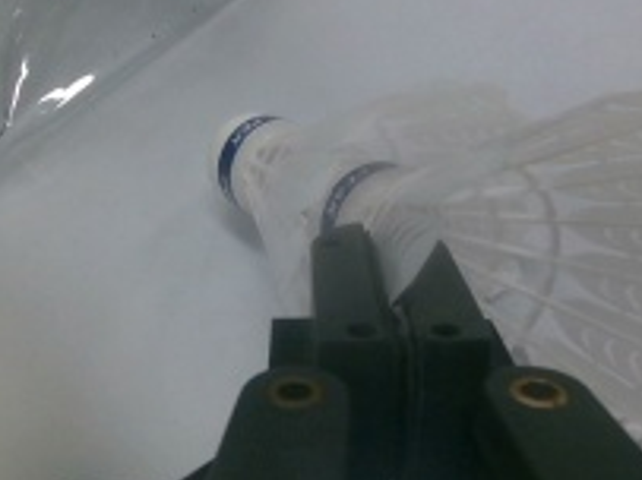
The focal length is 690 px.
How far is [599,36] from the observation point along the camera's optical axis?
0.645ft

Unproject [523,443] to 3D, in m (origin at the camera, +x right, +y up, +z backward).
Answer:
(0.019, -0.019, -0.064)

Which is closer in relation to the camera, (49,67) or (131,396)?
(131,396)

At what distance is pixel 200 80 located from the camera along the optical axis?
0.225 m

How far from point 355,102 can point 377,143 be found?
7.1 centimetres

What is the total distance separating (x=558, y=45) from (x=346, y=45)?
64mm

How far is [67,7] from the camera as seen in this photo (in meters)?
0.268

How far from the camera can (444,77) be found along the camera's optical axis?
20.1 centimetres

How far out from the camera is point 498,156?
0.125 m

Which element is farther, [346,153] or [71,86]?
[71,86]

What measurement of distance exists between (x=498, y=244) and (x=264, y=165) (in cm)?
5.5

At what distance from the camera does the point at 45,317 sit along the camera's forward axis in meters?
0.180

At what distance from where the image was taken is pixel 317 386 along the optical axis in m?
0.073

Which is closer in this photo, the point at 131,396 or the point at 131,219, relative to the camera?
the point at 131,396

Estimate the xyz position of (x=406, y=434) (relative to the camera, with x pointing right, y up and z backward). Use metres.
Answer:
(0.010, -0.023, -0.080)

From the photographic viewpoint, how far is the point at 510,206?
0.124 meters

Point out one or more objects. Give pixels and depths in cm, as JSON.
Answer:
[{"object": "shuttlecock", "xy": [466, 200], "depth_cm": 12.1}]

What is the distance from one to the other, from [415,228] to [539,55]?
4.27 inches
